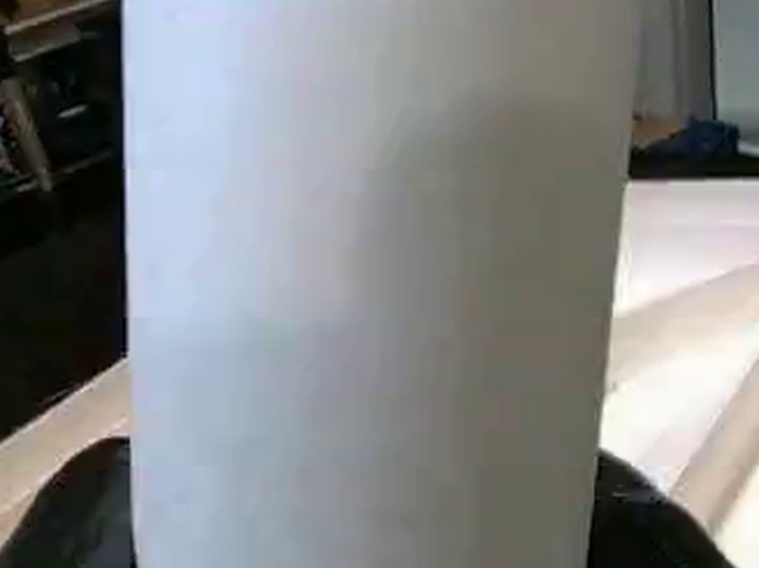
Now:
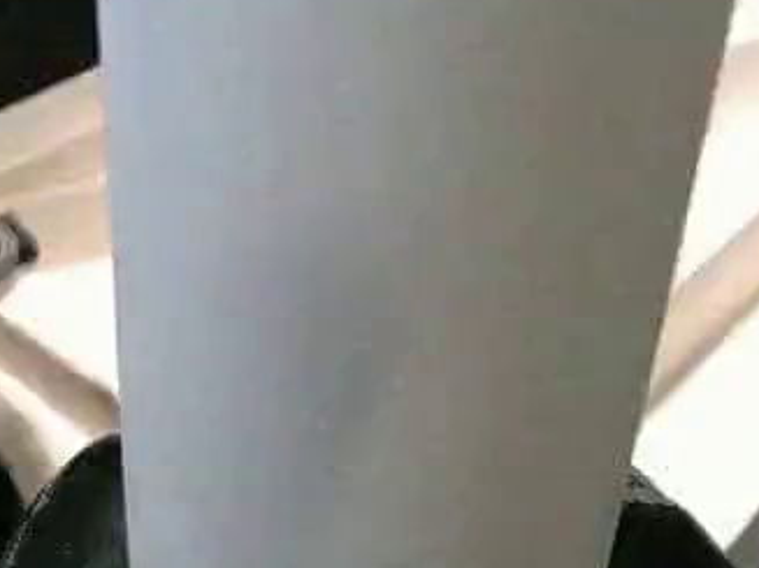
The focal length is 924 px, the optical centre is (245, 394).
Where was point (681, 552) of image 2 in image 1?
on the gripper
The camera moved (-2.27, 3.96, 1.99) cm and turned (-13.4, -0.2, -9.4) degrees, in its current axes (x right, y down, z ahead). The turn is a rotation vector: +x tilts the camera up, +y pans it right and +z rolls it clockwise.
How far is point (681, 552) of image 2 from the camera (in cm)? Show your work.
In image 1: it moves with the camera, so can't triangulate
Depth ≈ 7.0 cm
